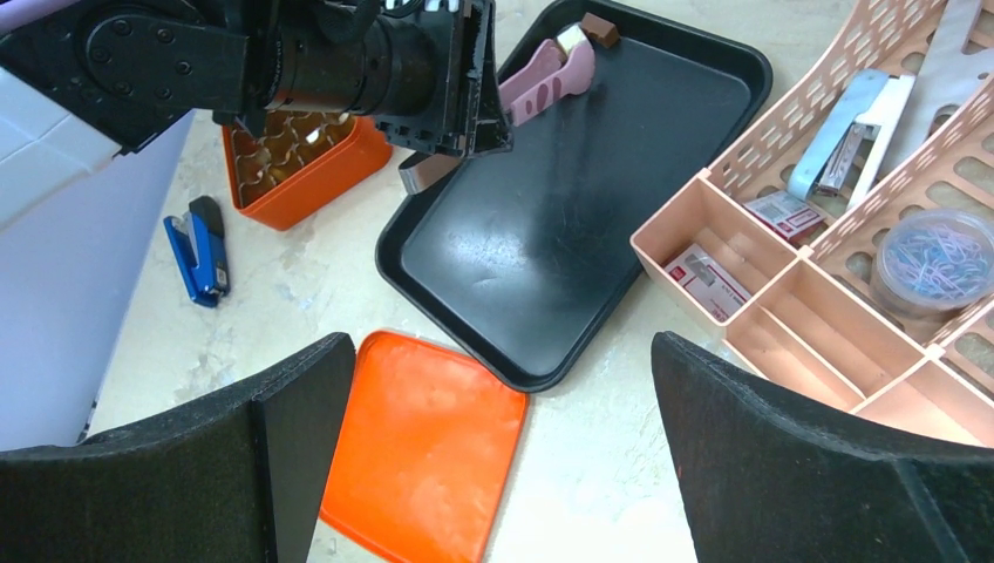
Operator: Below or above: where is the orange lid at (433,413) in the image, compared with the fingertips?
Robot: Below
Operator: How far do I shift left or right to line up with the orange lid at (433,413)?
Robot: 2.6 in left
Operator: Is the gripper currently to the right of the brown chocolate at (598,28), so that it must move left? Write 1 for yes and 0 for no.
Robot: 0
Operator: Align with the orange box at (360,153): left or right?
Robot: Left
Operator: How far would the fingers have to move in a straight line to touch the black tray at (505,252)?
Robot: About 13.2 in
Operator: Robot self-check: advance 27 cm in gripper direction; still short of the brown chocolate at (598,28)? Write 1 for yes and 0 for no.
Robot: 1
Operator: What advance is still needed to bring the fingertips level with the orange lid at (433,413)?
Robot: About 4.7 in
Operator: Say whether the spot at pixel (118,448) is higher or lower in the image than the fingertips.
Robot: Lower
